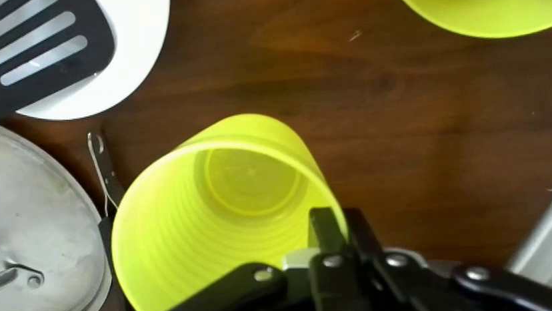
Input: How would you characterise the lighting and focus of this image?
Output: Adequately lit, slightly soft focus
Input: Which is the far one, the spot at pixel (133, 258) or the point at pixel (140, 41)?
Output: The point at pixel (140, 41)
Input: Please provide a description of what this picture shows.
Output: A black gripper is positioned at a yellow-green cup above a dark brown wooden surface, with a slotted black utensil, a white round item and a metal lid-like object nearby.
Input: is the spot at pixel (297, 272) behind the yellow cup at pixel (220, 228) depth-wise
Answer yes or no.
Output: No
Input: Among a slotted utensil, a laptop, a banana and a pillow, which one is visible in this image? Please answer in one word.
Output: Utensil
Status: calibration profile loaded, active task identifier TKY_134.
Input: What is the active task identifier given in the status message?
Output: The active task identifier is TKY_134.
